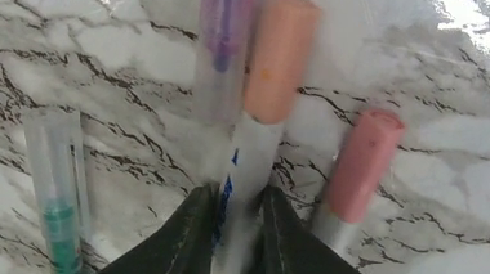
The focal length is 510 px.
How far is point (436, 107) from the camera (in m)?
0.136
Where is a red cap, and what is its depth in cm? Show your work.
Location: (362, 165)
Endpoints: (337, 215), (388, 112)
Size in the image = √((388 − 337)² + (215 − 112)²) = 115 px
True size ≈ 3.3 cm
Distance from the camera = focal length × true size / size in the image = 510 × 3.3 / 115 = 14.6 cm
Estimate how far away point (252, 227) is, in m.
0.150
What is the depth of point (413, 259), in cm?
16.0
